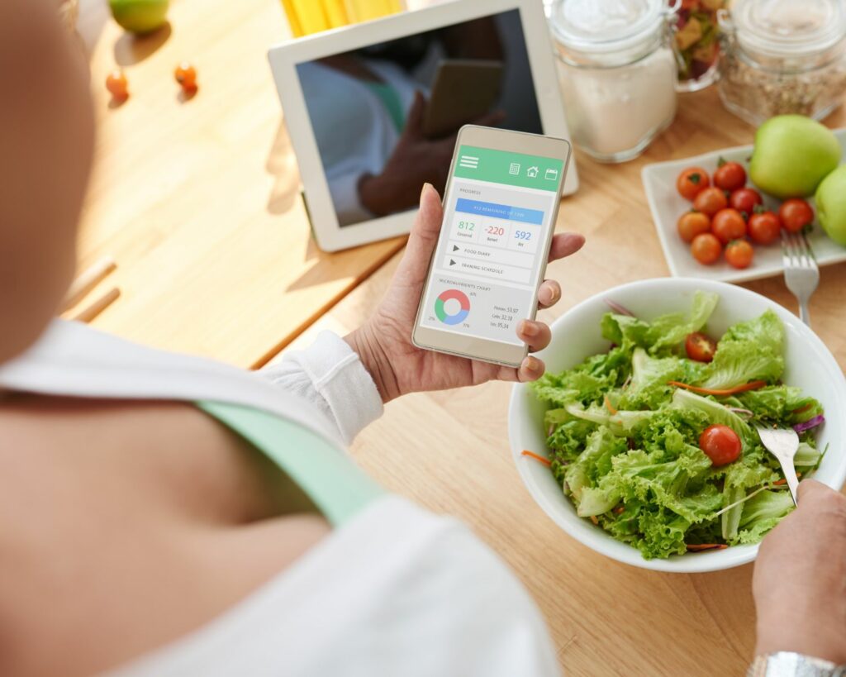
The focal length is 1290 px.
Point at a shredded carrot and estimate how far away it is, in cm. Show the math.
Position in the image: (720, 392)
Edge pixels: (667, 384), (766, 384)
Span in pixels = 766 − 667 = 99 px
Physical span ≈ 6.8 cm
Depth = focal length × physical span / span in pixels = 1290 × 6.8 / 99 = 88.6 cm
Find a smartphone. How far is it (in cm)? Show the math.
Position in the image: (491, 244)
Edge pixels: (463, 355), (520, 132)
Span in pixels = √((520 − 463)² + (355 − 132)²) = 230 px
Physical span ≈ 16.2 cm
Depth = focal length × physical span / span in pixels = 1290 × 16.2 / 230 = 90.9 cm
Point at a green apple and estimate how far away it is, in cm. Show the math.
Position in the image: (793, 155)
Edge pixels: (750, 178), (834, 135)
Span in pixels = √((834 − 750)² + (178 − 135)²) = 94 px
Physical span ≈ 7.5 cm
Depth = focal length × physical span / span in pixels = 1290 × 7.5 / 94 = 102.9 cm
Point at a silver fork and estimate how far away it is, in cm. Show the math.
Position in the image: (800, 270)
Edge pixels: (794, 233), (809, 326)
Span in pixels = √((809 − 794)² + (326 − 233)²) = 94 px
Physical span ≈ 7.2 cm
Depth = focal length × physical span / span in pixels = 1290 × 7.2 / 94 = 98.8 cm
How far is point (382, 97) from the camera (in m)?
1.092
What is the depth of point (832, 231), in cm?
99.6
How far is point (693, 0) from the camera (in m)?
1.109
